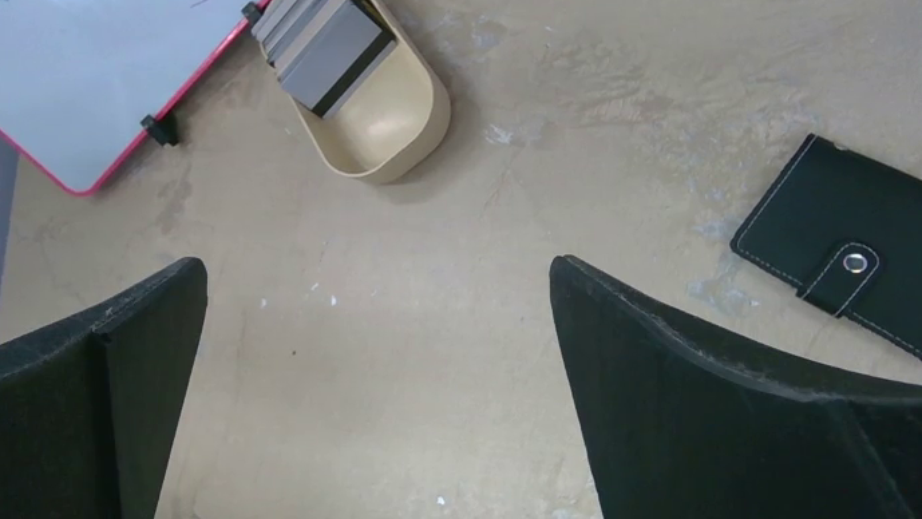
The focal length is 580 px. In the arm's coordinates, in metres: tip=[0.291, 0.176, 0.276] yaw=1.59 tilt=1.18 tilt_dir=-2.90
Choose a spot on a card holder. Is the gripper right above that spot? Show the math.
Card holder: at (838, 232)
Spot straight below the gripper: (579, 313)
Error right in the image: about 0.141 m
Error up in the image: about 0.038 m
Image right, in the arm's axes = (cos(yaw), sin(yaw)) = (cos(1.59), sin(1.59)) = (-0.019, 1.000)
Image up, in the arm's axes = (-sin(yaw), cos(yaw)) = (-1.000, -0.019)
Move = error right * image right + error up * image up = 0.141 * (-0.019, 1.000) + 0.038 * (-1.000, -0.019) = (-0.041, 0.140) m
New position = tip + move = (0.291, 0.176) + (-0.041, 0.140) = (0.250, 0.316) m
Distance to move = sqrt((-0.041)^2 + 0.140^2) = 0.146 m
Lined up (within 0.02 m)? 0.146 >= 0.02, so no
